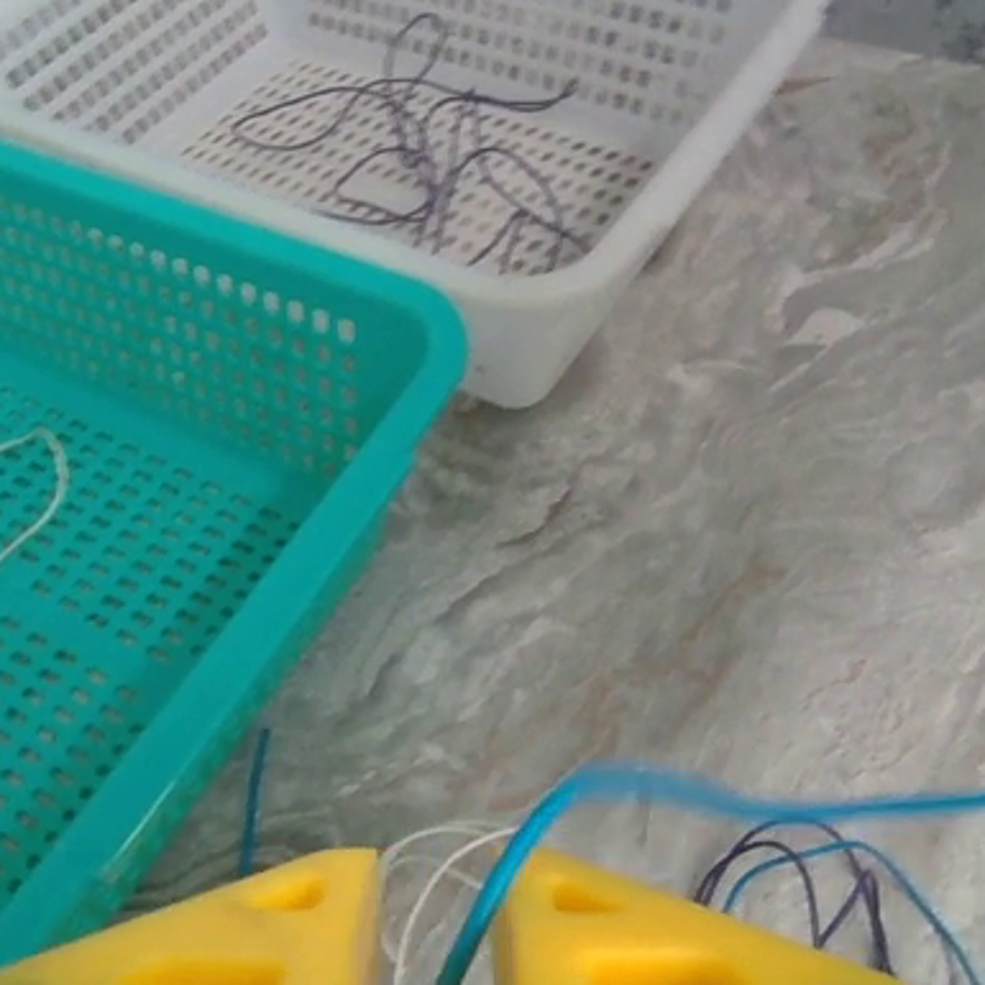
The TCP must translate sideways to align with the teal perforated plastic basket located at (177,234), by 9 centimetres left.
The TCP must translate sideways to align with the white perforated plastic basket located at (663,218), by 8 centimetres right.
According to the wrist camera, the white perforated plastic basket located at (663,218) sits relative to the claw's center line at 2 centimetres up.
